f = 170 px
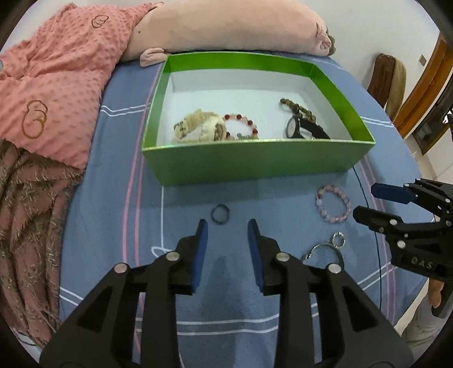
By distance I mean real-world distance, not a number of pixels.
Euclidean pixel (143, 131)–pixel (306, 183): 0.243 m
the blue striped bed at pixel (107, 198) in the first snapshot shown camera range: 0.181 m
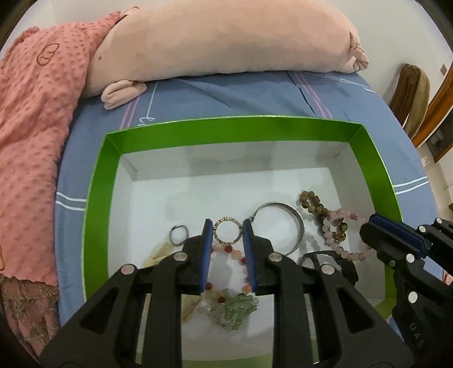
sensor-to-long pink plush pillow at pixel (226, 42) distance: 0.211 m
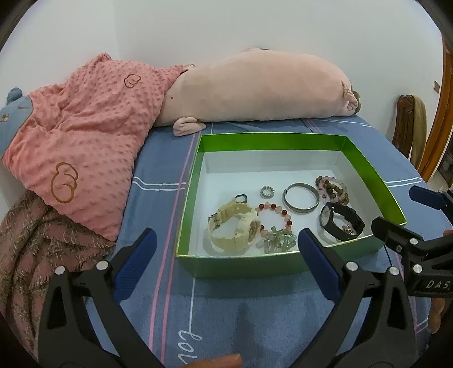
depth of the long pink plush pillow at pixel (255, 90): 0.393 m
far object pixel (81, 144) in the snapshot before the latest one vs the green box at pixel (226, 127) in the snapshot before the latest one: pixel (81, 144) in the snapshot before the latest one
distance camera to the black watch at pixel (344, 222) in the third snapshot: 0.217 m
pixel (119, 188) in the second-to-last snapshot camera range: 0.155 m
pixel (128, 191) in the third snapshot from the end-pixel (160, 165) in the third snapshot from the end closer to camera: pixel (160, 165) in the third snapshot from the end
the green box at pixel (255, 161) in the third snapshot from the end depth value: 0.170 m
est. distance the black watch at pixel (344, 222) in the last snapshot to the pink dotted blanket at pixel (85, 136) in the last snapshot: 0.460 m
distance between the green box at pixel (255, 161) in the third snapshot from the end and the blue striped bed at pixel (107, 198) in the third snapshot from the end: 0.181 m
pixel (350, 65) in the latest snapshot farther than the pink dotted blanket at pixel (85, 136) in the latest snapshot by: 0.288 m
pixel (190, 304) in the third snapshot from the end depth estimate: 0.138 m
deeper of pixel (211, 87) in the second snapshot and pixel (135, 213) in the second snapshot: pixel (211, 87) in the second snapshot
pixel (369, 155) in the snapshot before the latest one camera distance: 0.143 m
